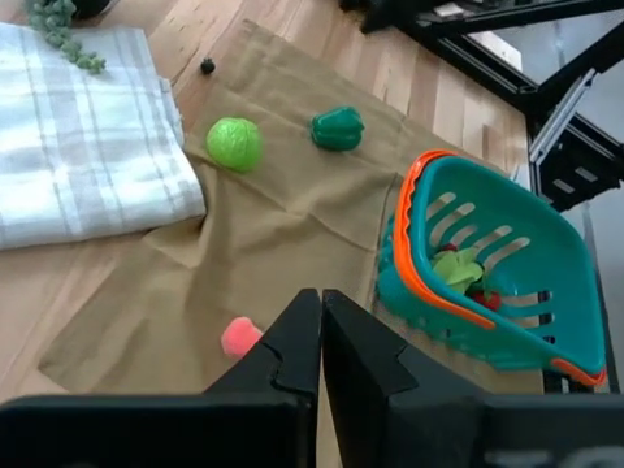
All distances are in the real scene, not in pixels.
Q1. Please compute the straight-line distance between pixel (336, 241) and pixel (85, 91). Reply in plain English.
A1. My estimate is 259mm.

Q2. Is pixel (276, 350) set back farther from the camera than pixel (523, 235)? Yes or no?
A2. no

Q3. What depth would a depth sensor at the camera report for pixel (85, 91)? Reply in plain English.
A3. 335mm from the camera.

